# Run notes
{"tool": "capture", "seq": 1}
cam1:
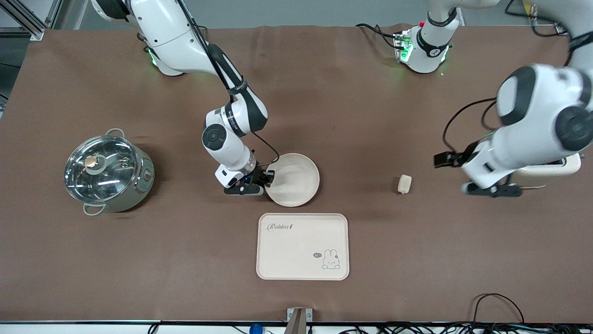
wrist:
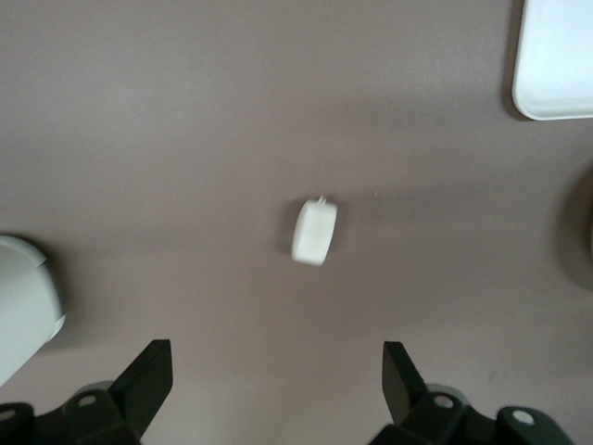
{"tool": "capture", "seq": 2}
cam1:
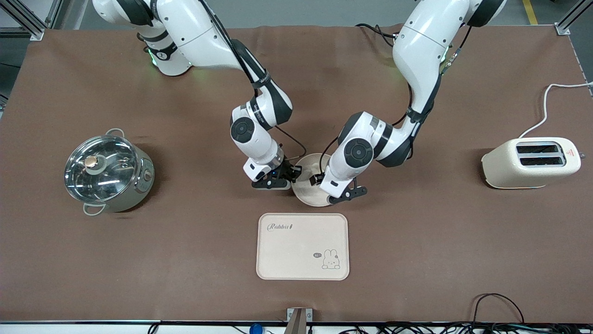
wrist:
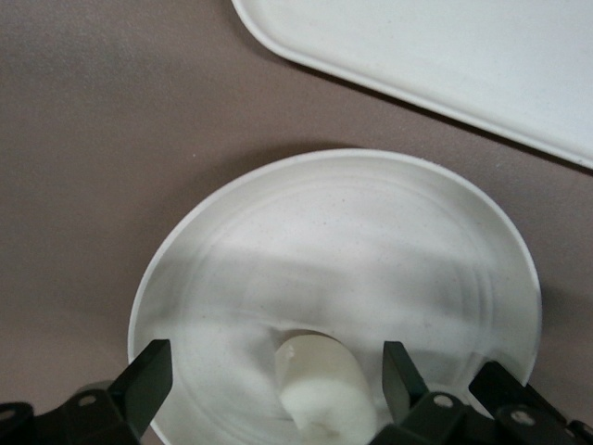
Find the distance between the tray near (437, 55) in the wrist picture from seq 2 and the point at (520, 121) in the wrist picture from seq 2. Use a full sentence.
Measured in 3D, the distance from the tray near (437, 55) in the wrist picture from seq 2 to the point at (520, 121) in the wrist picture from seq 2 is 2.1 in.
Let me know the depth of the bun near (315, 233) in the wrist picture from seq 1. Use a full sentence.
Looking through the camera, the bun near (315, 233) in the wrist picture from seq 1 is about 14.5 in away.
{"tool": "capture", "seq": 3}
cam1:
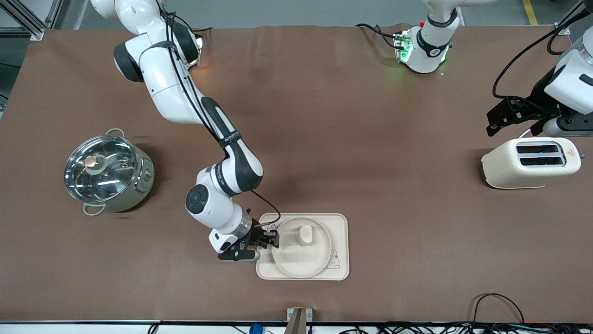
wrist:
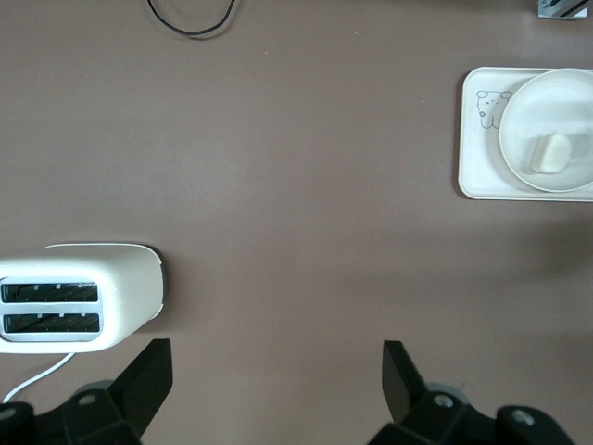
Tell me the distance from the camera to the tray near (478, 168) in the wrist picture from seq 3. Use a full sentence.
Measured from the camera, the tray near (478, 168) in the wrist picture from seq 3 is 24.3 in away.
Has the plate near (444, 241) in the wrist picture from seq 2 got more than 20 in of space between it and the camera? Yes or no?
no
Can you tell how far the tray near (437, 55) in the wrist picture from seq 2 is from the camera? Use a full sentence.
In camera coordinates, the tray near (437, 55) in the wrist picture from seq 2 has a depth of 6.1 in.
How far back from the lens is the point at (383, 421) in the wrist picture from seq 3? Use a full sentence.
The camera is separated from the point at (383, 421) in the wrist picture from seq 3 by 25.7 in.
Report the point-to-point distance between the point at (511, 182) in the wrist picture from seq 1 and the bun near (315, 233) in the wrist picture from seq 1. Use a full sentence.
The Euclidean distance from the point at (511, 182) in the wrist picture from seq 1 to the bun near (315, 233) in the wrist picture from seq 1 measures 9.1 in.
